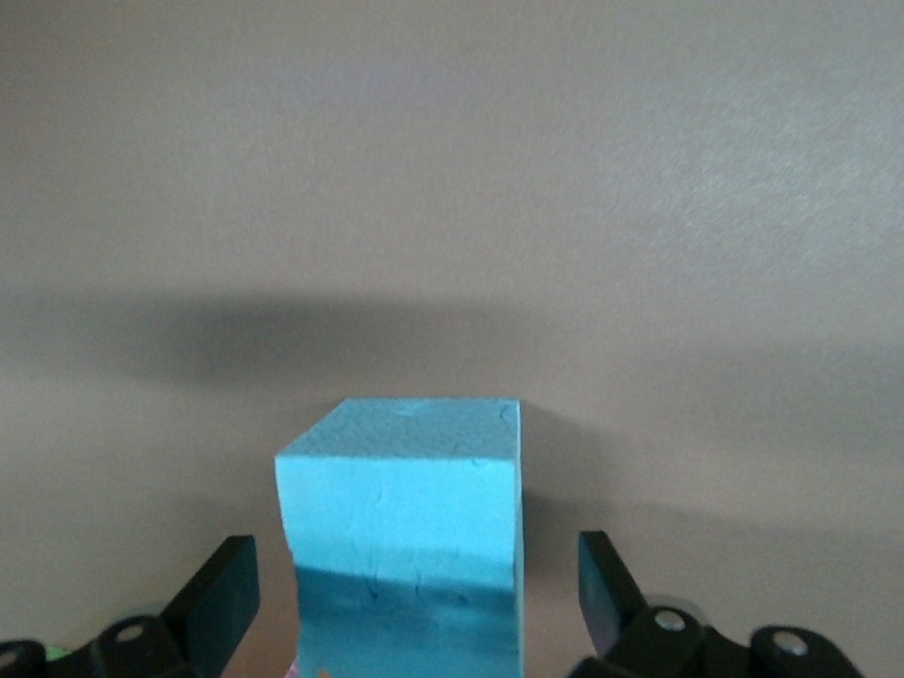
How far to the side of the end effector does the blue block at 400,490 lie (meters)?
0.002 to the left
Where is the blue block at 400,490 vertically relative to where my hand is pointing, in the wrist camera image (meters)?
0.029 up
